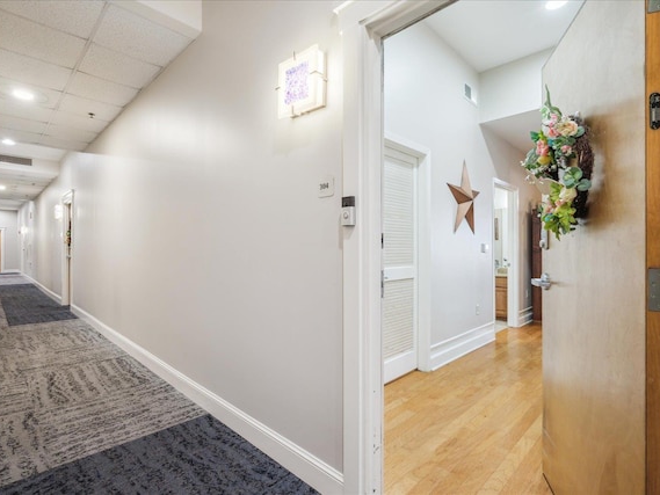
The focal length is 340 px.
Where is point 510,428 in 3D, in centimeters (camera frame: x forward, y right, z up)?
(234, 121, -121)

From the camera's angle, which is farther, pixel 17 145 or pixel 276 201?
pixel 17 145

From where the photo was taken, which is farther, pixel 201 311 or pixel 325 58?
pixel 201 311

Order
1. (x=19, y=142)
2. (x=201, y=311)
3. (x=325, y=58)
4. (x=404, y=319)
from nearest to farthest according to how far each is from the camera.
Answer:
1. (x=325, y=58)
2. (x=201, y=311)
3. (x=404, y=319)
4. (x=19, y=142)

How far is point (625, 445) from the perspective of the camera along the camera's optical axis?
116 centimetres

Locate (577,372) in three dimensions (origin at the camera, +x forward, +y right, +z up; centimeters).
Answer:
(148, 104, -53)

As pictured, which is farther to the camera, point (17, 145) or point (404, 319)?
point (17, 145)

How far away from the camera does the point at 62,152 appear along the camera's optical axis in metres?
6.30

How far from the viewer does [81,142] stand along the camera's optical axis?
5079mm

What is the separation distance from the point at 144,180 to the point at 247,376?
2383mm

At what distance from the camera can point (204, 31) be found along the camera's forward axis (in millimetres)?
2526

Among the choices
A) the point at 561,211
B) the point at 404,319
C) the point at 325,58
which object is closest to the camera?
the point at 561,211

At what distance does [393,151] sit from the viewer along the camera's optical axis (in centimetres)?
311

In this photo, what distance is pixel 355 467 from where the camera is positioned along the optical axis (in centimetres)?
149

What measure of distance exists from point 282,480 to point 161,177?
2.62 meters

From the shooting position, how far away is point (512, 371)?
3.41 metres

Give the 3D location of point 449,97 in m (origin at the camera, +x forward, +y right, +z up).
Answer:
(3.76, 1.29, 1.62)

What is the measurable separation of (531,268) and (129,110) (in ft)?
20.3

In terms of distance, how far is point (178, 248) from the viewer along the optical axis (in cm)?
284

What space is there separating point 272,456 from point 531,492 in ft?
4.38

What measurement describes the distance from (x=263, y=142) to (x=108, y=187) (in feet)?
11.0

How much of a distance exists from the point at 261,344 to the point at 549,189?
1662 mm

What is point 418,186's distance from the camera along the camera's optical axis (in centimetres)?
337
